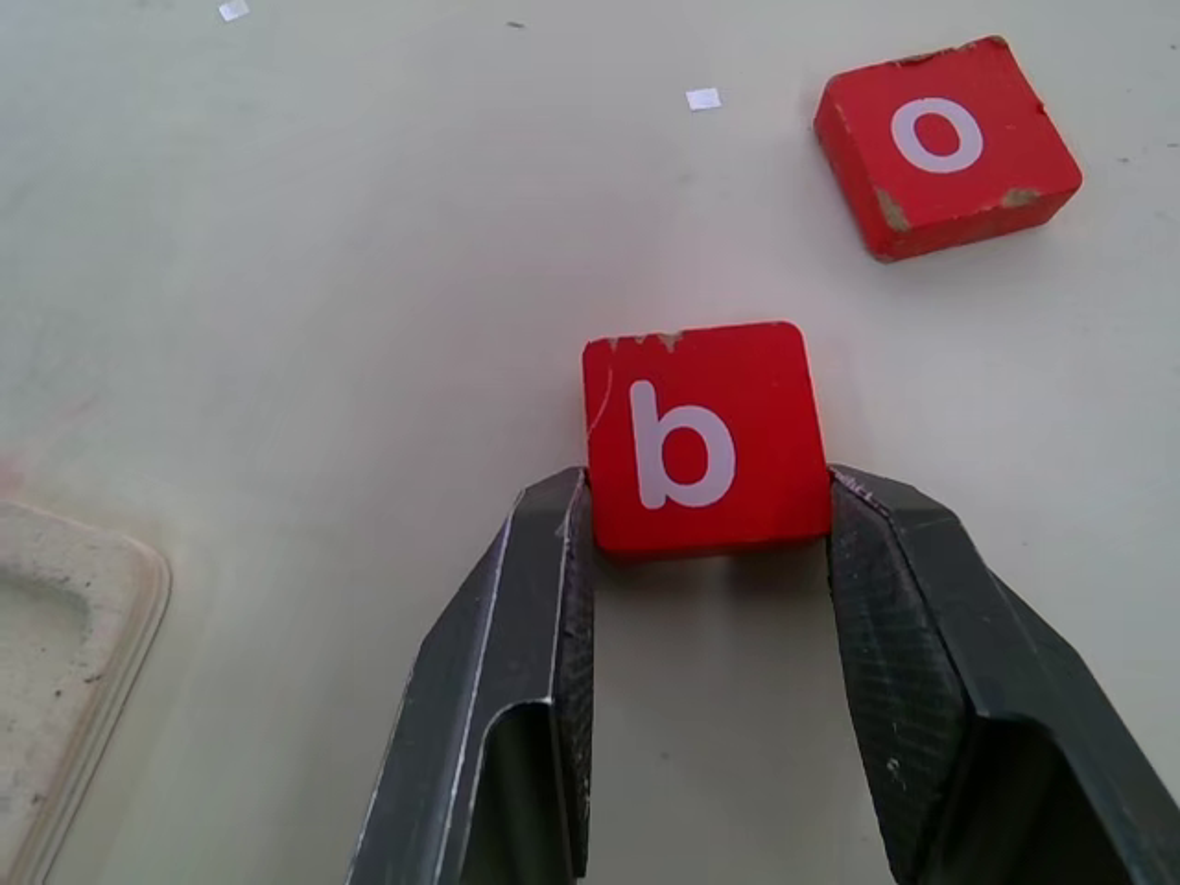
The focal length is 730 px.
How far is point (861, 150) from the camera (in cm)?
11.2
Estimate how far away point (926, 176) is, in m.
0.11
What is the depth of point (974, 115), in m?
0.11
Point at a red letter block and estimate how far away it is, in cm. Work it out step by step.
Location: (944, 148)
Edges: (836, 175), (1049, 122)
Size in the image = √((1049 - 836)² + (175 - 122)²) = 219 px
True size ≈ 3.3 cm
Distance = focal length · true size / size in the image = 730 · 3.3 / 219 = 11.0 cm
